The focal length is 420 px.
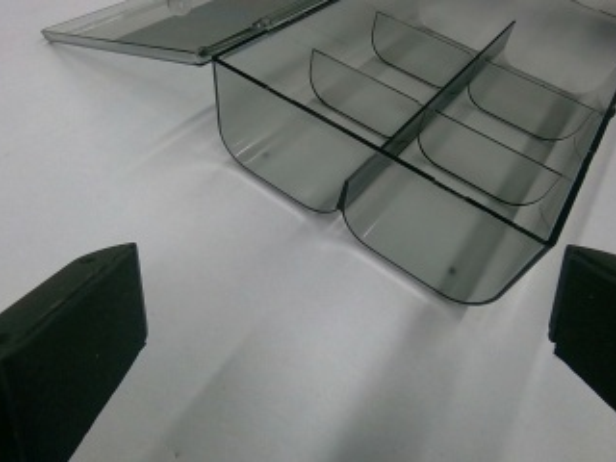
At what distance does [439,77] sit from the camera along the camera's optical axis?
0.239 metres

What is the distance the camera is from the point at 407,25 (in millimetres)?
243

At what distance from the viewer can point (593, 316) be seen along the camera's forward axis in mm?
71

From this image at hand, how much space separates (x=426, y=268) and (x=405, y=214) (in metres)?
0.024

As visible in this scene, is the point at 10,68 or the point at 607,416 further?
the point at 10,68

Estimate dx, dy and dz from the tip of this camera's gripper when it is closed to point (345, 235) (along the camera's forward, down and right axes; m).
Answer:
(0.050, -0.006, 0.004)

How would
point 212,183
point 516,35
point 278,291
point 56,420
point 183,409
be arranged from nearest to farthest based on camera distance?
point 56,420, point 183,409, point 278,291, point 212,183, point 516,35

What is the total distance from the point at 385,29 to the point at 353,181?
0.139 m

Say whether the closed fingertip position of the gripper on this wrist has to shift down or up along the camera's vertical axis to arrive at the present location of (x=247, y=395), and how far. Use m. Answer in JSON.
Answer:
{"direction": "down", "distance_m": 0.041}

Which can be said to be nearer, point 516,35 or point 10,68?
point 10,68

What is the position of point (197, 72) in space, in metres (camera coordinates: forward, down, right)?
(0.217, -0.082, -0.057)

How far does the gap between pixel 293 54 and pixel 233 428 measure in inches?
5.85

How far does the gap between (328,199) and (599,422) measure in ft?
0.372

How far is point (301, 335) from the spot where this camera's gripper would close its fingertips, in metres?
0.037

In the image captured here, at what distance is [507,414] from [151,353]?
111 millimetres

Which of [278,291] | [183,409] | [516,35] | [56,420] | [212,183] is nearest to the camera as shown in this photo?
[56,420]

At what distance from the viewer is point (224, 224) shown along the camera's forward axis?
0.522 ft

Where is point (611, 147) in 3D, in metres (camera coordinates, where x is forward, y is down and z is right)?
(0.220, -0.045, 0.162)

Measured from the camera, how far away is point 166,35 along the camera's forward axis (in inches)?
9.26

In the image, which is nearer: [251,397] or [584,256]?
[584,256]

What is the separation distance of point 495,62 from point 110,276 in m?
0.260

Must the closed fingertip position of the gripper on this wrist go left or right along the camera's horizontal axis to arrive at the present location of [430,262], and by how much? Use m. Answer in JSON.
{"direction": "right", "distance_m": 0.031}

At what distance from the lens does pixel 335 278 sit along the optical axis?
151 mm

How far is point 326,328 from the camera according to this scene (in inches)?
5.45

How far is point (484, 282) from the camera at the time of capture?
13.1 centimetres

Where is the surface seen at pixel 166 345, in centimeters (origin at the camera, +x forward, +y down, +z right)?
(12.9, 3.5, -4.4)

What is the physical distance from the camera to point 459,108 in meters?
0.218
